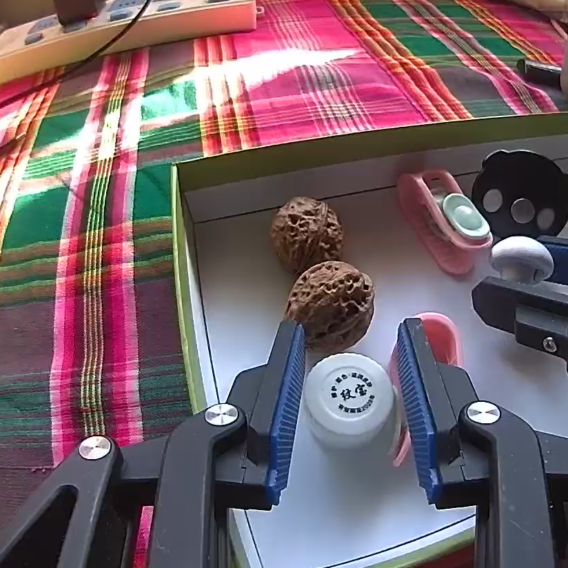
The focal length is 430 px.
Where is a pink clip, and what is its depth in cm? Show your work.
Position in the image: (423, 193)
Opposite edges: (412, 173), (473, 262)
Span in pixels = sqrt((473 - 412)^2 + (262 - 173)^2) = 108 px
Physical span ≈ 4.5 cm
Depth = focal length * physical span / span in pixels = 430 * 4.5 / 108 = 17.9 cm
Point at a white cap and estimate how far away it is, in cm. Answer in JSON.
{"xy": [347, 392], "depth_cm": 11.6}
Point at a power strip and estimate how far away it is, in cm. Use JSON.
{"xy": [216, 6], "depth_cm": 28.5}
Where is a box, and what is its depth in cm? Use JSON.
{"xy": [350, 520], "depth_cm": 10.6}
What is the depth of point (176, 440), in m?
0.069
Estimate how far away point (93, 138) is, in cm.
21.1
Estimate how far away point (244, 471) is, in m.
0.067
